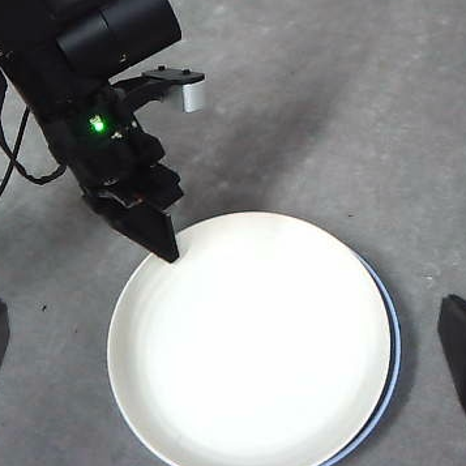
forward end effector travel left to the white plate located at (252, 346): 27 centimeters
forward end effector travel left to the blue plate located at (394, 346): 25 centimeters
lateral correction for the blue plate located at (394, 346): right
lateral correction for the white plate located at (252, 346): right
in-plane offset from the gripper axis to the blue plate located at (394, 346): 12 centimeters right; 20 centimeters down
